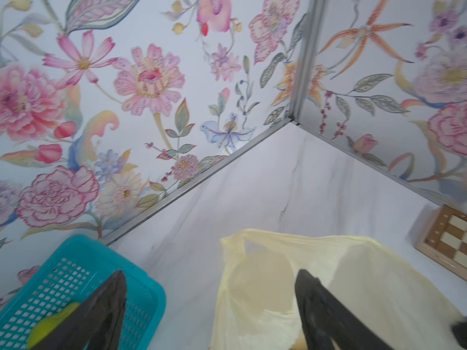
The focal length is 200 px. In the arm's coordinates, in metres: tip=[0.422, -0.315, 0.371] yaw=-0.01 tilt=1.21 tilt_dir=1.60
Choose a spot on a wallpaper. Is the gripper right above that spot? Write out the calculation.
Wallpaper: at (96, 99)
Going straight down, the gripper lands at: (233, 341)
Gap right in the image: about -0.221 m
Gap up in the image: about 0.317 m
Image right, in the arm's axes = (cos(yaw), sin(yaw)) = (cos(-0.01), sin(-0.01)) = (1.000, -0.010)
Image up, in the arm's axes = (-sin(yaw), cos(yaw)) = (0.010, 1.000)
Move = gap right * image right + gap up * image up = -0.221 * (1.000, -0.010) + 0.317 * (0.010, 1.000) = (-0.218, 0.319) m
Goal = tip + move = (0.422, -0.315) + (-0.218, 0.319) = (0.204, 0.004) m
Distance to move = sqrt((-0.218)^2 + 0.319^2) = 0.386 m
Lined up (within 0.02 m)? 0.386 >= 0.02, so no
